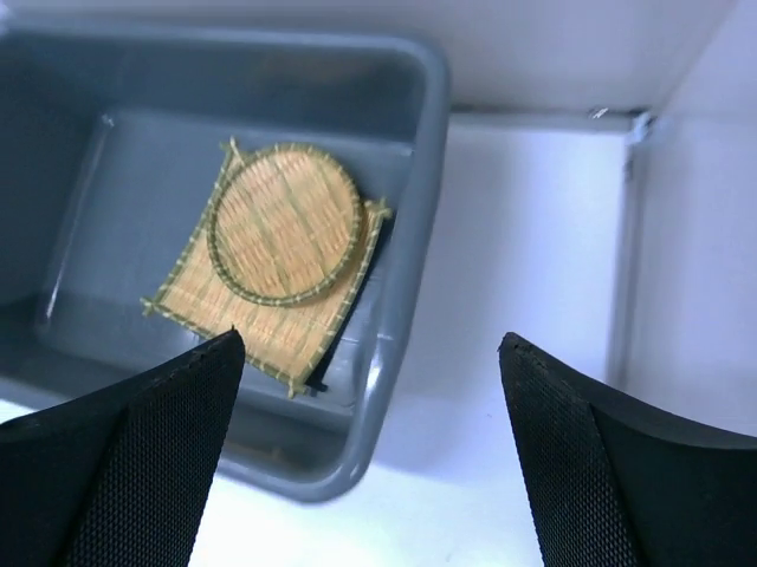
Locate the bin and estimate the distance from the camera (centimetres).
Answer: (369, 343), 34.8 cm
